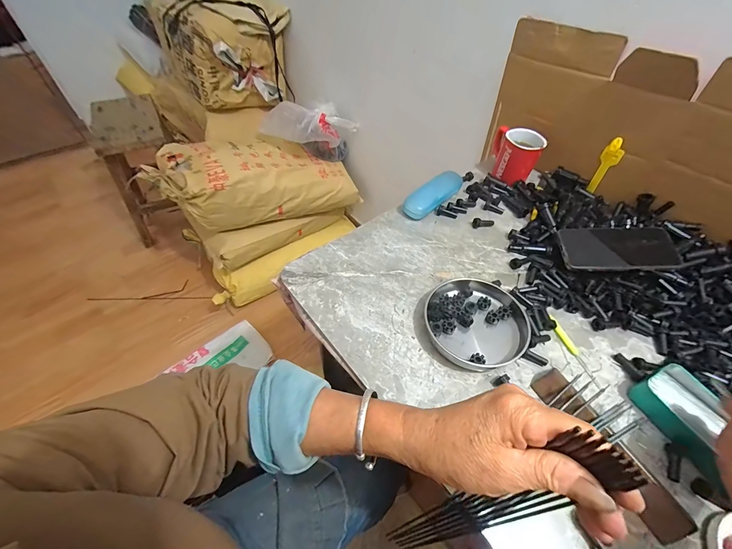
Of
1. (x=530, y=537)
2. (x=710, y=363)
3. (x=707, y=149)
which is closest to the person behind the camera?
(x=530, y=537)

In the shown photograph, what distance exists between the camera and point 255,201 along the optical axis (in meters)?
1.12

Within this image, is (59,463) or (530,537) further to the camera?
(530,537)

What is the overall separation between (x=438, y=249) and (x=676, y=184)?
0.43 metres

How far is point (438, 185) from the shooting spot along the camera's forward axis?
61.4cm

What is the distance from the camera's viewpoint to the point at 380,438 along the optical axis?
0.24 m

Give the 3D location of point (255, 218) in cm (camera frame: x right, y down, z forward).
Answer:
(-40.0, -20.3, 116.3)

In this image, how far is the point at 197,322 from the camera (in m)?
1.34

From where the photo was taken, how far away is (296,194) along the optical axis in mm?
1190

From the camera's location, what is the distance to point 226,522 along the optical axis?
1.507ft

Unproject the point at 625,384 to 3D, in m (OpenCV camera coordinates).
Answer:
(0.345, 0.146, 0.427)

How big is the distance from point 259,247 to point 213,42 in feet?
2.41

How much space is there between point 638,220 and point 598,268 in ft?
0.49

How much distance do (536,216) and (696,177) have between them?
0.24 m

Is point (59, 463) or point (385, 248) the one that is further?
point (385, 248)

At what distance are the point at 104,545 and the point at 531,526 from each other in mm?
389

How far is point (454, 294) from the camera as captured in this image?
19.34 inches

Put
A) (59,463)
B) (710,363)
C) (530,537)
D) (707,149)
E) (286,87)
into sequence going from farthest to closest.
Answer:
(286,87)
(707,149)
(710,363)
(530,537)
(59,463)

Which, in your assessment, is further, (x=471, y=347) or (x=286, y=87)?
(x=286, y=87)

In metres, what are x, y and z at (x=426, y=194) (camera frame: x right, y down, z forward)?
(0.113, -0.149, 0.600)

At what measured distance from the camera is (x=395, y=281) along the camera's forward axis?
0.51 meters

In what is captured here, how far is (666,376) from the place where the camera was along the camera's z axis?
0.42m

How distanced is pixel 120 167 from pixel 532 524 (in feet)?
5.27
